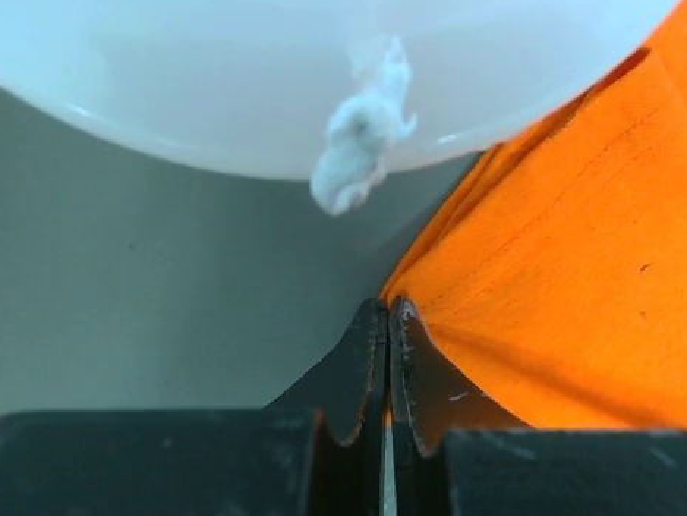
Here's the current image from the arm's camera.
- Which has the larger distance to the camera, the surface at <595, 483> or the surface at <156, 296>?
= surface at <156, 296>
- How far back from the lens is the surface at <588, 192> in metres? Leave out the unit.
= 0.154
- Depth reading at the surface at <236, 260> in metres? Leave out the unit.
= 0.149
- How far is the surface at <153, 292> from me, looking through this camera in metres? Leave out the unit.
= 0.148
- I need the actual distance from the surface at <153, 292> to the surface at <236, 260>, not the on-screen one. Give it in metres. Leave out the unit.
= 0.022
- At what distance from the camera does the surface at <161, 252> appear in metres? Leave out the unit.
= 0.147
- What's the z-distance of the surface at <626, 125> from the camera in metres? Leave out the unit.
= 0.153
